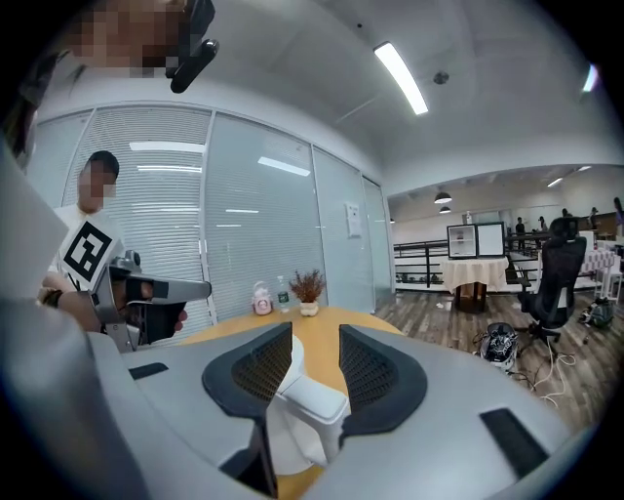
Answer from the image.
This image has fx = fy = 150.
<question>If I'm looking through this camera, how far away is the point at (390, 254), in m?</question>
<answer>Estimated at 2.815 m.</answer>
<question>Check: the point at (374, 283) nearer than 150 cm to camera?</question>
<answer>no</answer>
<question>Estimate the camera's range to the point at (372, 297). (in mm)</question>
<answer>Close to 2235 mm.</answer>
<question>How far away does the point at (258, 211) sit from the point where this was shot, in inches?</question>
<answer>42.3 in or so.</answer>
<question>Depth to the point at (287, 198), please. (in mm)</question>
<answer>Around 1256 mm.</answer>
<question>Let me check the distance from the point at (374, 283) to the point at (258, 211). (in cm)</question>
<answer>Estimated: 205.8 cm.</answer>
